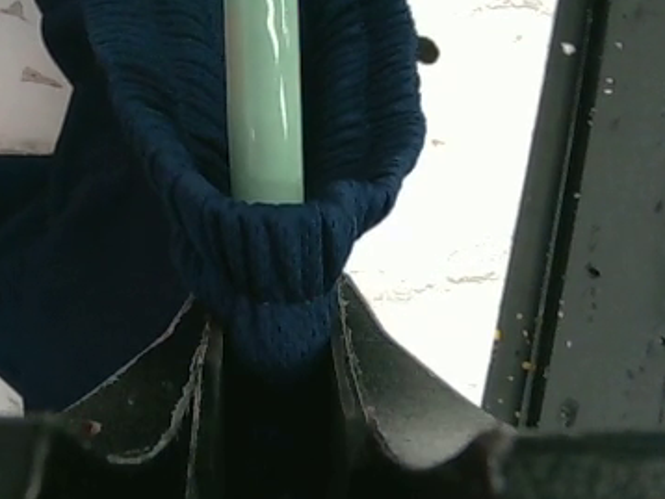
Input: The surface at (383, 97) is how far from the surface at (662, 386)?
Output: around 12.0 in
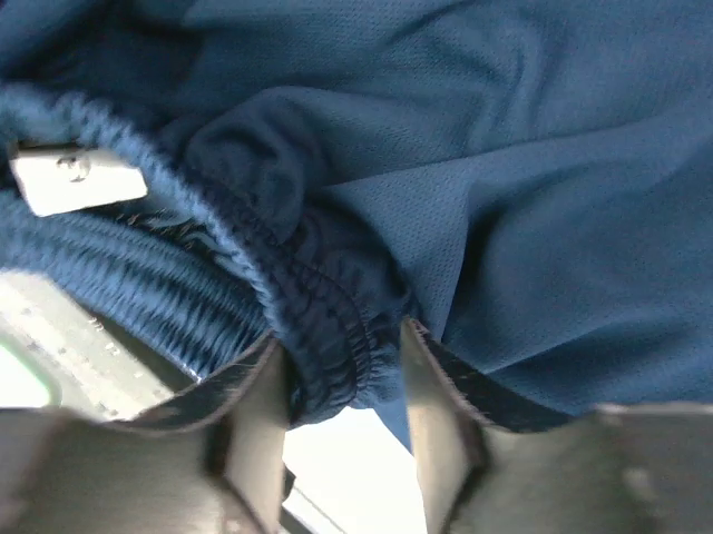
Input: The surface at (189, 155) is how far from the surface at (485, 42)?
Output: around 3.9 in
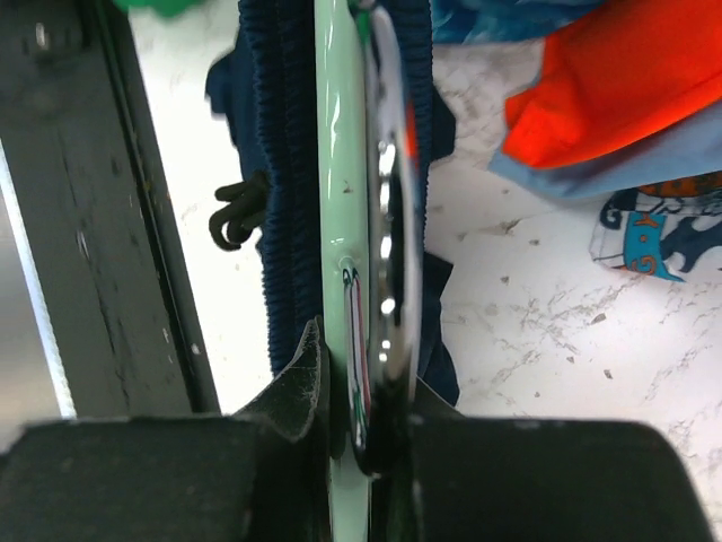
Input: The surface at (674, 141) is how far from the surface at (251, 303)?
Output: around 14.2 in
